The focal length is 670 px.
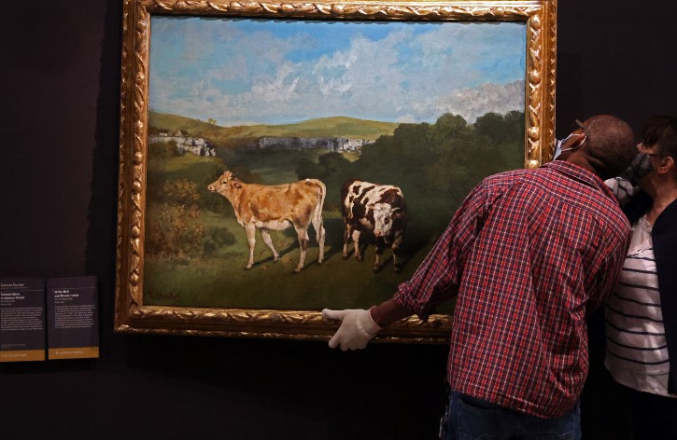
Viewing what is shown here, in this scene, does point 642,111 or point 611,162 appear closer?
point 611,162

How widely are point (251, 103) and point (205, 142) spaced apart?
0.20 meters

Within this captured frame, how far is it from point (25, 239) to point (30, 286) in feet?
0.56

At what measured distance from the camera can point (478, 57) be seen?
7.24 ft

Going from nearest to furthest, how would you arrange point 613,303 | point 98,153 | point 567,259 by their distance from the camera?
point 567,259
point 613,303
point 98,153

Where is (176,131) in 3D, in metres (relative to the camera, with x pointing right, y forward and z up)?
(-0.55, 2.27, 0.30)

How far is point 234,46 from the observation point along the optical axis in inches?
89.0

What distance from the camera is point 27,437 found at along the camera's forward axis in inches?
97.4

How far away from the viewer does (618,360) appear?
203cm

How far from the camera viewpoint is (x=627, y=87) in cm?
226

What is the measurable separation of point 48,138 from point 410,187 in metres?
1.29

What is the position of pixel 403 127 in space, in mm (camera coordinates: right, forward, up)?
(218, 2234, 311)

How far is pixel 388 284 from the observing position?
2.25 meters

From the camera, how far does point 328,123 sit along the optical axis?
225 centimetres

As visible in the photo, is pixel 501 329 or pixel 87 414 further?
pixel 87 414

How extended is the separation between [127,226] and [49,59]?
684 mm

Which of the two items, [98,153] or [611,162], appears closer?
[611,162]

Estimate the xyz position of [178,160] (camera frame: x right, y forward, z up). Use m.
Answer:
(-0.54, 2.27, 0.20)

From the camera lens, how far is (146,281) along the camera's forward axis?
2297mm

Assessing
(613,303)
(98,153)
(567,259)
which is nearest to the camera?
(567,259)

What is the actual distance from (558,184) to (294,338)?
40.6 inches

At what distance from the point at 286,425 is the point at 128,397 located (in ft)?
1.88

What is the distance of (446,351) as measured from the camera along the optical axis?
2.36 metres
